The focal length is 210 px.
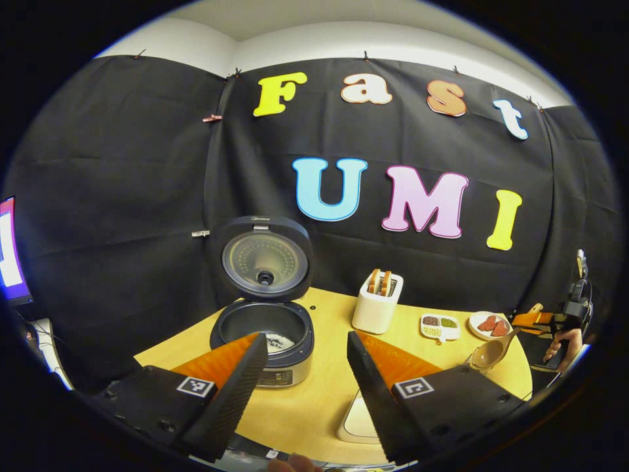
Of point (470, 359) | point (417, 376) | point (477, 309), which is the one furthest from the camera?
point (477, 309)

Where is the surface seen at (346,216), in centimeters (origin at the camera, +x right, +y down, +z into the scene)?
(14.0, -9.7, 92.8)

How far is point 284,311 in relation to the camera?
1.696ft

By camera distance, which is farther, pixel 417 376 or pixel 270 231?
pixel 270 231

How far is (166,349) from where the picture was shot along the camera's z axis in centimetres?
42.9

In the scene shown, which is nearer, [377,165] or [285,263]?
[285,263]

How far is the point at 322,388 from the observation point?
1.254ft

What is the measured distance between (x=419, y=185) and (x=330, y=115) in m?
0.553

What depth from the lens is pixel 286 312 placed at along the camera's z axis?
514 mm

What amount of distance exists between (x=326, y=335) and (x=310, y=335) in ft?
0.745

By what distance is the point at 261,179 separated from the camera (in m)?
1.027

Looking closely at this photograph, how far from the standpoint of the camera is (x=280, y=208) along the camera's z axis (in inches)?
40.65

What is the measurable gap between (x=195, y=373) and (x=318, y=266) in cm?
95.5

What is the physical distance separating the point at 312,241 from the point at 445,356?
2.581ft

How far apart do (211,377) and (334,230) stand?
2.961 feet

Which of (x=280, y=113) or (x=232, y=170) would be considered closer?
(x=280, y=113)

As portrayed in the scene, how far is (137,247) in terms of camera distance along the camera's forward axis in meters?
0.695

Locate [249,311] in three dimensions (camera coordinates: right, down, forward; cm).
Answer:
(-17.1, 22.7, 51.1)

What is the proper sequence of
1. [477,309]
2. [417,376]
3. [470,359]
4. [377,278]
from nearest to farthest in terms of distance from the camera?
[417,376], [470,359], [377,278], [477,309]

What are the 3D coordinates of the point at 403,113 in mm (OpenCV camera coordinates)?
(403, -634, 741)

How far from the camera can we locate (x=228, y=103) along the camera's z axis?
3.222 ft

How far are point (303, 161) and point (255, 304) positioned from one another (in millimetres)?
744

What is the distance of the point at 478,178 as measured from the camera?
68.4cm
